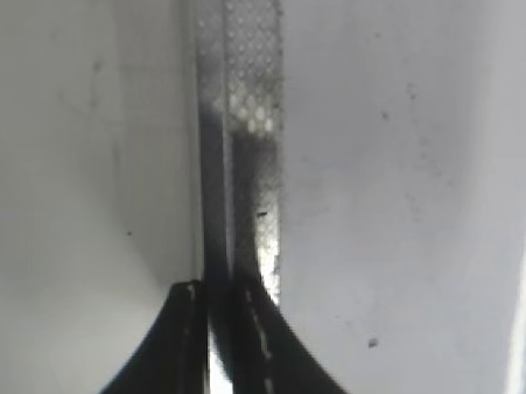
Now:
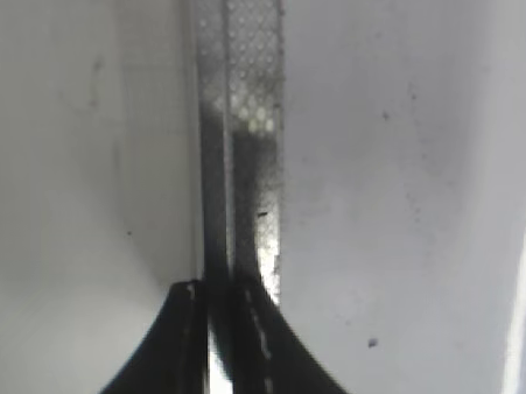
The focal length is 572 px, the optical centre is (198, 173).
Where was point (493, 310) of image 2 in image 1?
[495, 311]
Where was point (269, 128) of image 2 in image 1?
[269, 128]
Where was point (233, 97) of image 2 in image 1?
[232, 97]
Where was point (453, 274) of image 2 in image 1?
[453, 274]
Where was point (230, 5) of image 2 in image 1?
[229, 5]
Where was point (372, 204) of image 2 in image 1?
[372, 204]
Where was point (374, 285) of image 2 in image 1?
[375, 285]
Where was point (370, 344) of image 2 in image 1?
[370, 344]
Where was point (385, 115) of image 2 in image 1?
[384, 115]
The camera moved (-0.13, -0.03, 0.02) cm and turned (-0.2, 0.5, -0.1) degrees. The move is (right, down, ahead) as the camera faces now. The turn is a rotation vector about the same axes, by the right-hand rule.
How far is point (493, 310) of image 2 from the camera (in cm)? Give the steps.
In image 1: (495, 311)
Lens distortion: small
With the camera's turn undone = (495, 311) rotated by (0.2, -0.5, 0.1) degrees = (488, 309)
Shift in x = 488 - 493 = -5 px, too small to triangulate
Depth by eye ≈ 13.4 cm
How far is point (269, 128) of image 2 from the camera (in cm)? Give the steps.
In image 1: (269, 128)
Lens distortion: small
With the camera's turn undone = (269, 128) rotated by (0.2, -0.5, 0.1) degrees = (264, 126)
Shift in x = 264 - 269 = -5 px, too small to triangulate
Depth by eye ≈ 11.3 cm
